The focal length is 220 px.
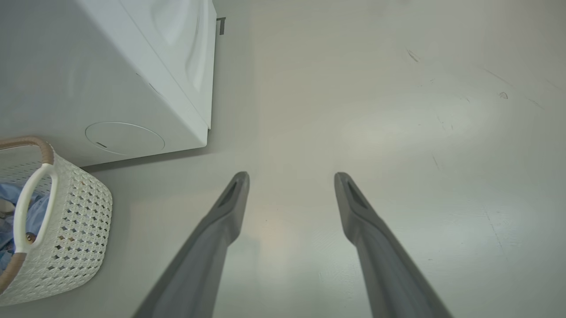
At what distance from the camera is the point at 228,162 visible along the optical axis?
401 millimetres

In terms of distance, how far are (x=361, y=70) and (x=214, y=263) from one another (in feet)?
1.640

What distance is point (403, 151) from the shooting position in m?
0.374

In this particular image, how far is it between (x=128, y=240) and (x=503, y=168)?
640 mm

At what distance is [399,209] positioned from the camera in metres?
0.336

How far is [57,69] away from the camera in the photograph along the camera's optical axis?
0.215 meters

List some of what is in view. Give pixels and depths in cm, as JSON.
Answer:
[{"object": "basket", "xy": [75, 221], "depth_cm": 29.7}]

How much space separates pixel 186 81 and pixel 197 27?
0.171m

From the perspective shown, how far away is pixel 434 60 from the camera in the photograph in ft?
1.475

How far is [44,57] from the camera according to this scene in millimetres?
202

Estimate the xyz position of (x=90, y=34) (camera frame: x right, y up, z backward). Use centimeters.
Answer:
(-18.0, 13.2, -19.3)

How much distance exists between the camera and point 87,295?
32.9cm

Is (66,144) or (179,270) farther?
(66,144)

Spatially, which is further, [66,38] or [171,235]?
[171,235]

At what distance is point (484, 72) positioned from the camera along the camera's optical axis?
0.425 metres

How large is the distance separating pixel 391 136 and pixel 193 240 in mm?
400

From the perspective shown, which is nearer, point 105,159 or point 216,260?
point 216,260

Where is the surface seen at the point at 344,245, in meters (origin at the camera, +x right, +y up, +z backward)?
(0.092, -0.105, -0.323)
